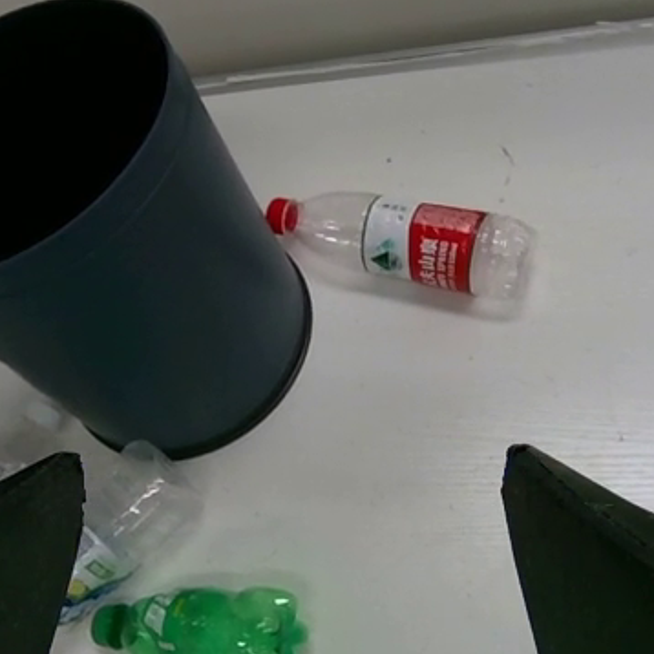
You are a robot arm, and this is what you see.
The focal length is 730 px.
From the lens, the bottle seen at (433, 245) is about 0.544 meters away.
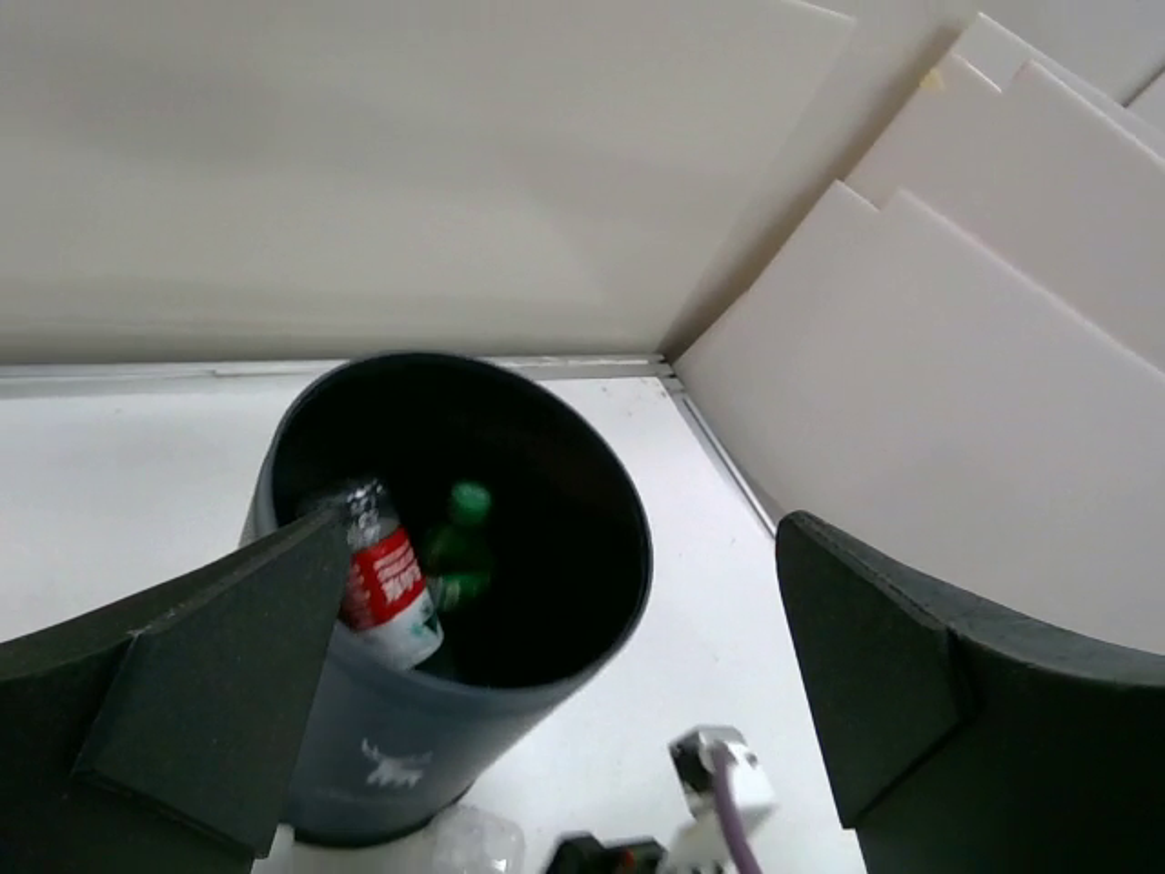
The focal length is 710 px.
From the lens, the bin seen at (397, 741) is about 0.350 meters away.
